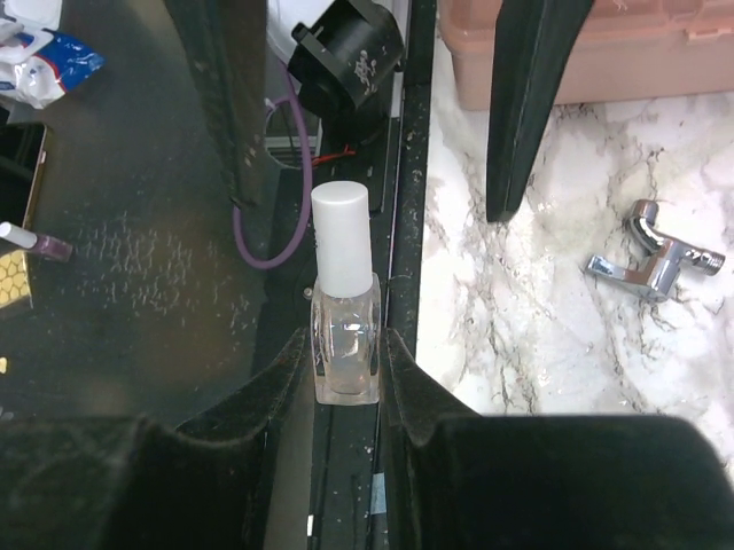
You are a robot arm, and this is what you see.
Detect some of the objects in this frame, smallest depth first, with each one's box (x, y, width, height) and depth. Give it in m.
chrome faucet: [586, 199, 140, 103]; 0.365 m
blue and white packet: [0, 30, 104, 79]; 0.522 m
black smartphone: [0, 123, 48, 104]; 0.543 m

